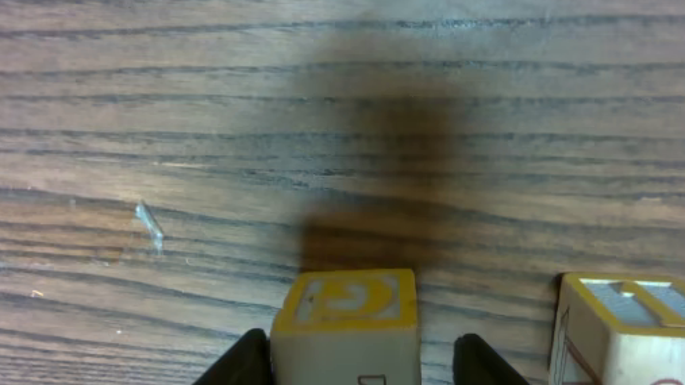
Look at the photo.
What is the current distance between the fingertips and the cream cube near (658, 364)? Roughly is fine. The cream cube near (658, 364) lies roughly 6 cm from the fingertips.
